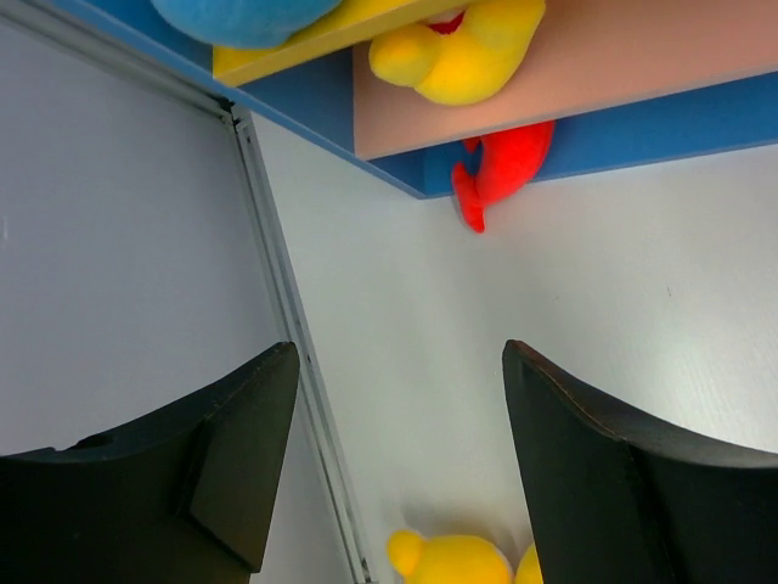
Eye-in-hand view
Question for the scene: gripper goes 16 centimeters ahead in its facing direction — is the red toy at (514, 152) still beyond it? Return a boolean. True
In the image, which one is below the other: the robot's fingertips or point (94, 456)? Point (94, 456)
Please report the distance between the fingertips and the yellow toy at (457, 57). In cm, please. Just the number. 19.5
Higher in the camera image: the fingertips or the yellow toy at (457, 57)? The yellow toy at (457, 57)
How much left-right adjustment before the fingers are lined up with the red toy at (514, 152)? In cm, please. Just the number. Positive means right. 9.3
